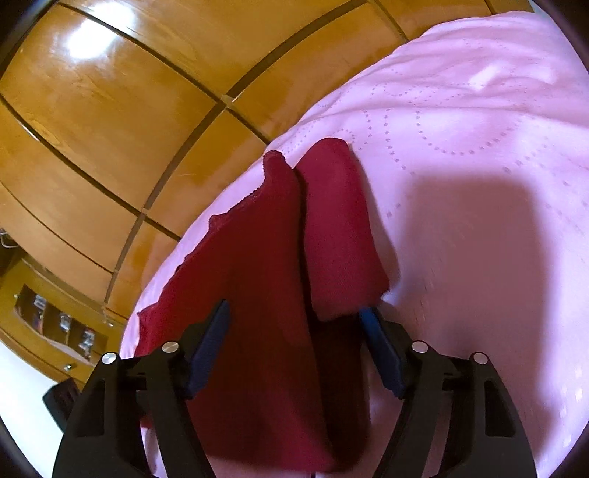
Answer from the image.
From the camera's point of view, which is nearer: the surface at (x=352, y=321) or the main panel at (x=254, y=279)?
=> the surface at (x=352, y=321)
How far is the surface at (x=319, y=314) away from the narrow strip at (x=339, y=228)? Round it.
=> about 5 cm
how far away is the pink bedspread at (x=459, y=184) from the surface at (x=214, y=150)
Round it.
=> about 47 cm
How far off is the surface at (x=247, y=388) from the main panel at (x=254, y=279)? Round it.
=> about 7 cm
